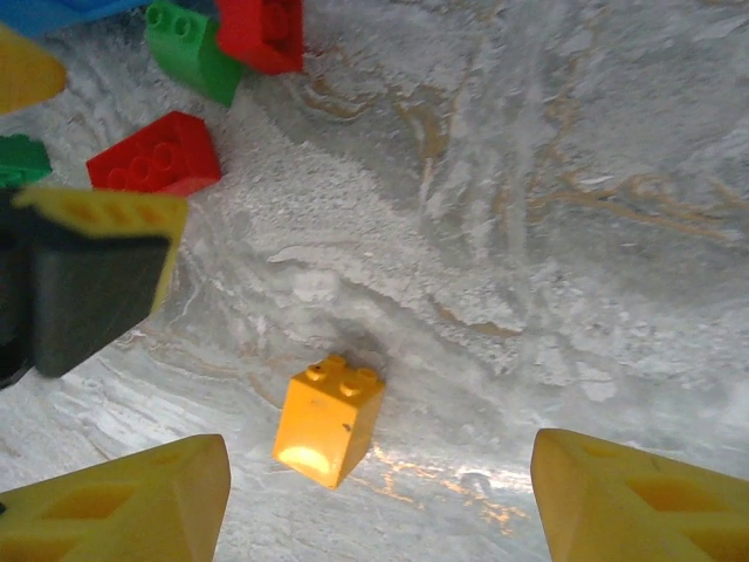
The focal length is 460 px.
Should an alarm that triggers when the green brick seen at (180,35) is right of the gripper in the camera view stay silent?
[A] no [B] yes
B
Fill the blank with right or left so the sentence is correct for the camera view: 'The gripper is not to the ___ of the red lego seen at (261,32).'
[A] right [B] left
B
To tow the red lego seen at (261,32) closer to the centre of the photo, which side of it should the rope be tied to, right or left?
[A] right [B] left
A
